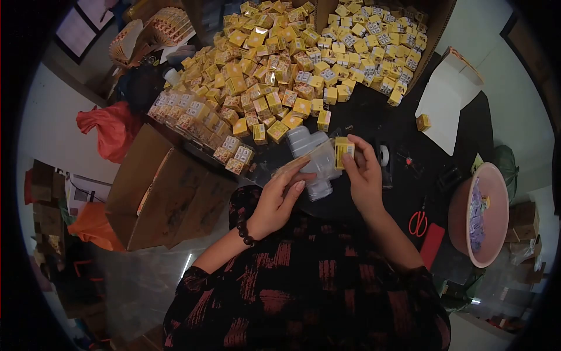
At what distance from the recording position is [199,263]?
0.31 metres

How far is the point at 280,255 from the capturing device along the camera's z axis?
0.27 meters

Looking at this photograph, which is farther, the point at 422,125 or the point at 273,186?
the point at 422,125

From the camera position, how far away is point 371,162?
291 mm

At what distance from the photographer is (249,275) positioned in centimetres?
23.5

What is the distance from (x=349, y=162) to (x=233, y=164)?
1.052ft

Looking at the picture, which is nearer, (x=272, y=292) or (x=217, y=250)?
(x=272, y=292)

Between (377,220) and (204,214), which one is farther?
(204,214)

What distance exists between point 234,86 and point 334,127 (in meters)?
0.32

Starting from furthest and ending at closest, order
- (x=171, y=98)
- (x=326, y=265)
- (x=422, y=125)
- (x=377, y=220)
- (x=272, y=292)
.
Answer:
(x=422, y=125) → (x=171, y=98) → (x=377, y=220) → (x=326, y=265) → (x=272, y=292)

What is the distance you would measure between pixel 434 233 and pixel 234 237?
1.866 ft

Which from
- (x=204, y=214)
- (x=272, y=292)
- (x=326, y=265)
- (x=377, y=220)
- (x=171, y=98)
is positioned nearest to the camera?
(x=272, y=292)

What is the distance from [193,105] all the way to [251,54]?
24.4cm

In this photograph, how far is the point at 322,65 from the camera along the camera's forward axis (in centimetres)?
48.1

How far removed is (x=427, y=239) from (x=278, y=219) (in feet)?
1.55

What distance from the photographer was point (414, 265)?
26.7 cm

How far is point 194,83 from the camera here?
1.695 ft

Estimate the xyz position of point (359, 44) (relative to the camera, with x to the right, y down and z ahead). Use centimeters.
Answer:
(21.9, -42.5, 44.3)

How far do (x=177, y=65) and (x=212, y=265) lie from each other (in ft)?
3.07

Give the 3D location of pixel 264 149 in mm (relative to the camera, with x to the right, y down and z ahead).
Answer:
(-85, -75, 534)

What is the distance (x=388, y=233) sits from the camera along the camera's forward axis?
28.1cm

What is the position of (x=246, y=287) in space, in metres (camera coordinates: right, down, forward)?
(-0.068, 0.164, 0.219)

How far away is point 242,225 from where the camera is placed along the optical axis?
30.7cm
